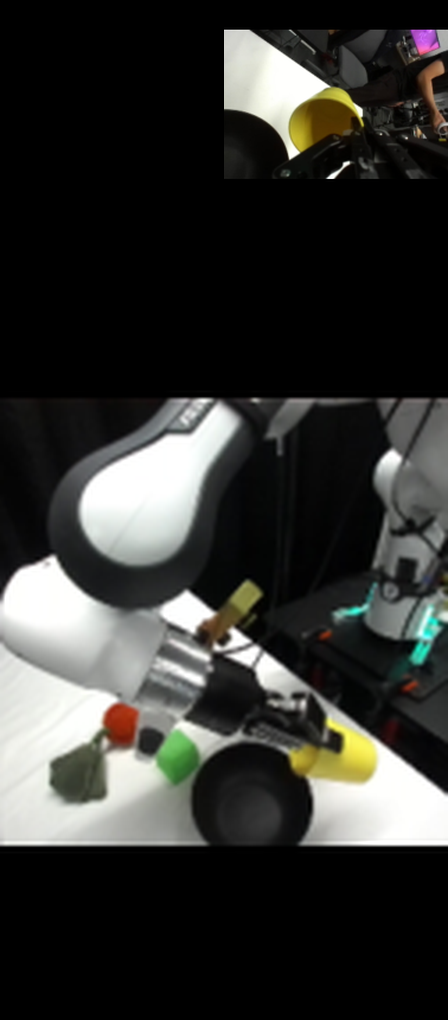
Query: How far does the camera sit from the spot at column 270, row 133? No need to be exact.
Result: roughly 225 mm
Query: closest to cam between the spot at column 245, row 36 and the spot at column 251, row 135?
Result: the spot at column 251, row 135
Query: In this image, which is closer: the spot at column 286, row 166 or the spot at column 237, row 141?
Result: the spot at column 286, row 166
